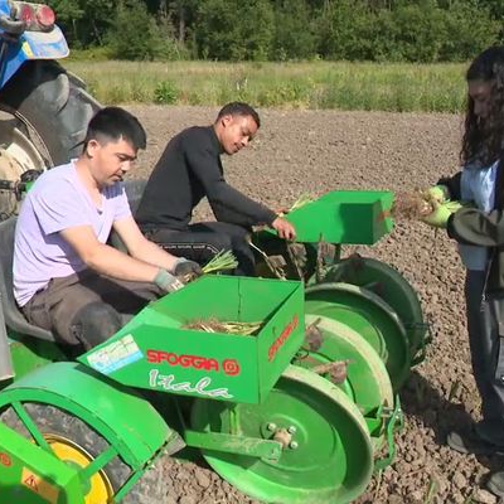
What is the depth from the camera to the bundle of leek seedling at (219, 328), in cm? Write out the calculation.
Edges: (185, 324), (259, 328)
True span across the view: about 23.8 cm
Span in the image = sqrt((259 - 185)^2 + (328 - 324)^2) = 74 px
Focal length: about 790 px
Distance from the camera = focal length * true span / span in the image = 790 * 23.8 / 74 = 254.1 cm
